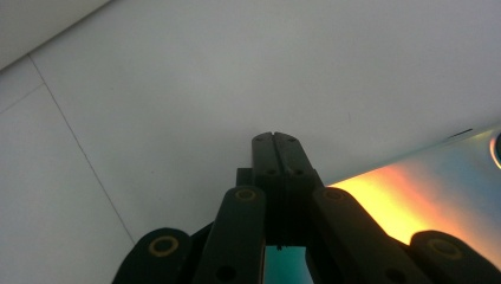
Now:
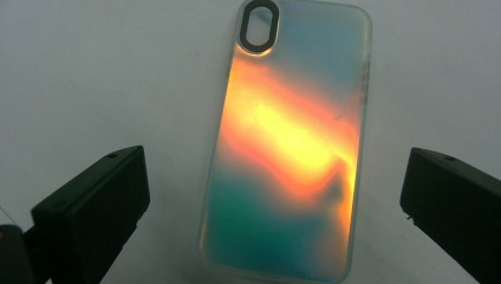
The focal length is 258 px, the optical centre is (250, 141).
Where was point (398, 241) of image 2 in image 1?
out of view
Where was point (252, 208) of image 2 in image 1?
out of view
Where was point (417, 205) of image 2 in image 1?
on the gripper
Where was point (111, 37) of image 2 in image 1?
[335, 129]
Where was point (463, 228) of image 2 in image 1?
on the gripper
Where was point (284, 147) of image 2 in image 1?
out of view
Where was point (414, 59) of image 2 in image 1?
out of view
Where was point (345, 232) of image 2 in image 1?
out of view
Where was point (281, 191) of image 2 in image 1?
out of view
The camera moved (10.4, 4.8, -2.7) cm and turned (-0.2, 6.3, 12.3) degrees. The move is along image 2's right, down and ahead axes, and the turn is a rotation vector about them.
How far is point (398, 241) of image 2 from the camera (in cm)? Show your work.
In image 1: out of view, so can't triangulate
Depth by eye ≈ 12.7 cm
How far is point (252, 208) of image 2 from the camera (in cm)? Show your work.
In image 1: out of view, so can't triangulate
Depth by eye ≈ 13.1 cm
